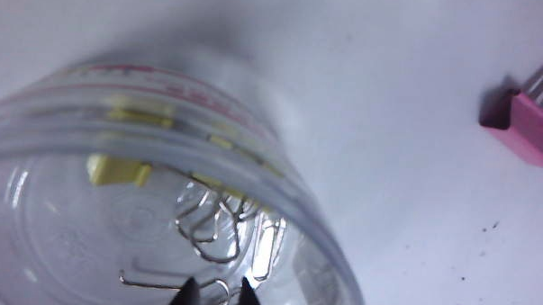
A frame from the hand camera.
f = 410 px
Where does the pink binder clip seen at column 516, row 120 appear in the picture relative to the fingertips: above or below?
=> The pink binder clip seen at column 516, row 120 appears above the fingertips in the picture.
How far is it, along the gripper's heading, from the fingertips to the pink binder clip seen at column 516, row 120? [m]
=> 0.053 m in the pointing direction.
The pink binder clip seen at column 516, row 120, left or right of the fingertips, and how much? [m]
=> It comes to 0.090 m right.
